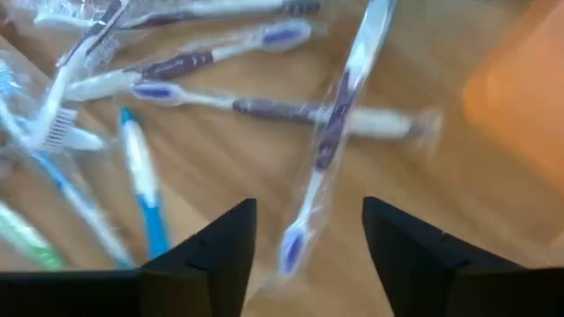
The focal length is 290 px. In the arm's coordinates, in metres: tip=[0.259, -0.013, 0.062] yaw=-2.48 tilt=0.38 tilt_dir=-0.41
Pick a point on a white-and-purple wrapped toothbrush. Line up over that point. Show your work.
White-and-purple wrapped toothbrush: pixel (334, 132)
Spot straight below the gripper: (326, 185)
Offset right in the picture ≈ 0.004 m
Offset up in the picture ≈ 0.033 m
Picture right, in the arm's axes = (cos(yaw), sin(yaw)) = (cos(-2.48), sin(-2.48)) = (-0.789, -0.614)
Picture up, in the arm's axes = (-sin(yaw), cos(yaw)) = (0.614, -0.789)
Move = offset right × picture right + offset up × picture up = 0.004 × (-0.789, -0.614) + 0.033 × (0.614, -0.789) = (0.017, -0.028) m
New position = tip + move = (0.259, -0.013) + (0.017, -0.028) = (0.276, -0.041) m
Distance to move = √(0.017² + (-0.028)²) = 0.033 m
Already lined up (within 0.02 m)? 0.033 ≥ 0.02, so no
